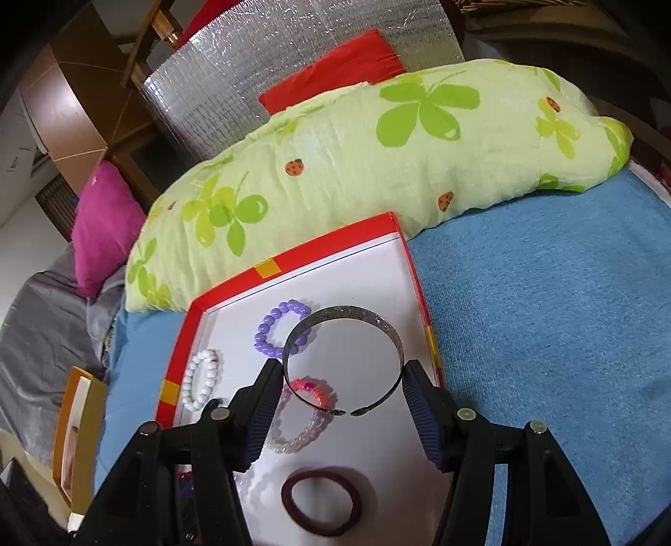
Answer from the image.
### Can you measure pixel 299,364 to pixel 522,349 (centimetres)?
About 15.8 centimetres.

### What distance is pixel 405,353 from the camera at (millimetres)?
About 159 millimetres.

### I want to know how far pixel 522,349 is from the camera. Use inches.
About 5.0 inches.

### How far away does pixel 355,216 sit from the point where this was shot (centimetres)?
About 22.2 centimetres.

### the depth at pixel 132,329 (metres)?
About 0.459 metres.

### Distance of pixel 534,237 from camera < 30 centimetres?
Yes.

